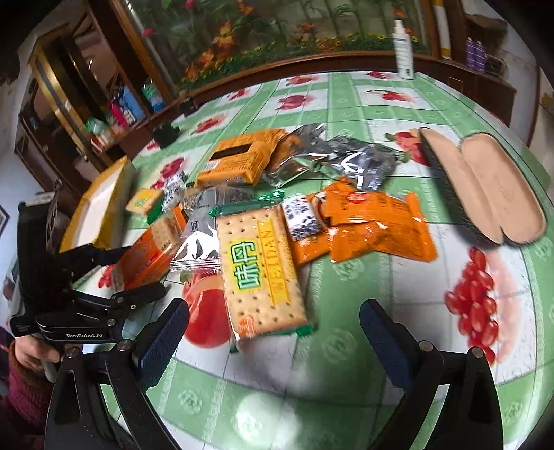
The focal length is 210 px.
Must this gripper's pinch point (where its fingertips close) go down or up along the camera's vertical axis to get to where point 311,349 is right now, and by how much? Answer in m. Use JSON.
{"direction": "down", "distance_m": 0.035}

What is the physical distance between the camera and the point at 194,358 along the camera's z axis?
0.140m

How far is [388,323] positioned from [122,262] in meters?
0.251

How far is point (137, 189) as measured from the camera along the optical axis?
0.361m

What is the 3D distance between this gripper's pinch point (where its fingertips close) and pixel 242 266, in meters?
0.028

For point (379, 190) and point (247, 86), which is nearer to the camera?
point (379, 190)

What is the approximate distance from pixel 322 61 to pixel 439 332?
1.313 m

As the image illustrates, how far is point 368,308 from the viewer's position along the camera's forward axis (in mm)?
96

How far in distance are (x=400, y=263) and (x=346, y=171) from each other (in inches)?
3.68

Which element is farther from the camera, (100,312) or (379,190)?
(379,190)

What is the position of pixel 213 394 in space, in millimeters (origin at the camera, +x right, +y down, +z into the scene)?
(-44, 113, 119)

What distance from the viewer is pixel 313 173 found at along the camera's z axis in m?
0.217

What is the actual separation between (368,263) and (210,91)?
1455 mm

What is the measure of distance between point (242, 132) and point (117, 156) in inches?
85.06

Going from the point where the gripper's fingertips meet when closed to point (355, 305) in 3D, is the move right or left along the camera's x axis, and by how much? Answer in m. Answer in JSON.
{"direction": "right", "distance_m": 0.054}

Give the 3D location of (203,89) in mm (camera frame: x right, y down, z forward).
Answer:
(-459, -976, 1086)

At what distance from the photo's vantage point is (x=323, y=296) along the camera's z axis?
14.2 centimetres

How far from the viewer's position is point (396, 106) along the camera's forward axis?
0.872 ft

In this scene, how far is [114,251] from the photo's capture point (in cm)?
20.1

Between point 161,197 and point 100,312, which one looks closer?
point 100,312

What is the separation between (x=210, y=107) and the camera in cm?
54.7

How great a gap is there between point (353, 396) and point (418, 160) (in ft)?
0.755

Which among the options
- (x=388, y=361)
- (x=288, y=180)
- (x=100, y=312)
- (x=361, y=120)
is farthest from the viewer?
(x=361, y=120)

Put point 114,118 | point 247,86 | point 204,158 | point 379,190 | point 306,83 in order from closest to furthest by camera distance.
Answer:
point 379,190 < point 204,158 < point 306,83 < point 247,86 < point 114,118

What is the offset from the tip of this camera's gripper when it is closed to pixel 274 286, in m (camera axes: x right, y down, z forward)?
(-0.001, -0.008, -0.004)

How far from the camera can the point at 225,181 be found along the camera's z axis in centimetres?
20.3

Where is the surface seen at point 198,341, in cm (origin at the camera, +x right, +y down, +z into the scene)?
(-6.0, 8.2, 14.7)
